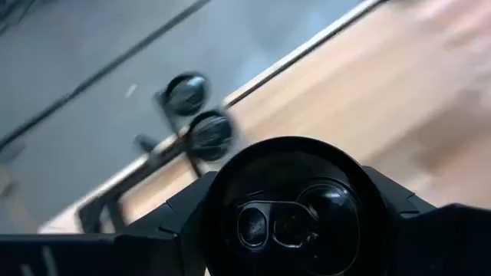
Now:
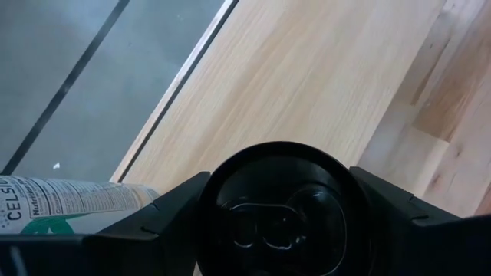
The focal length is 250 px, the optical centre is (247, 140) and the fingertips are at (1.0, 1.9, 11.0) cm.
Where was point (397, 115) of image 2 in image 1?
[399, 154]
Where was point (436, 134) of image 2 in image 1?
[428, 169]
